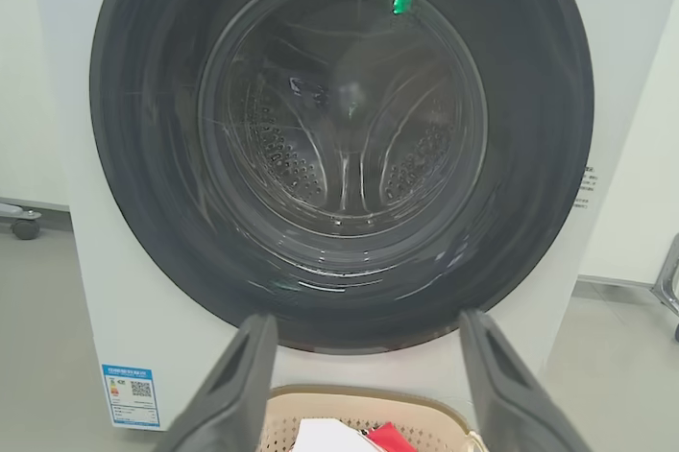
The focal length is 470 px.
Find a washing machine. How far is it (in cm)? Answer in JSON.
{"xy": [348, 73], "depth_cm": 50.1}
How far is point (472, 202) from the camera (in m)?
0.513
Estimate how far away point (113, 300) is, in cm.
58.0
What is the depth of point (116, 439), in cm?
61.7
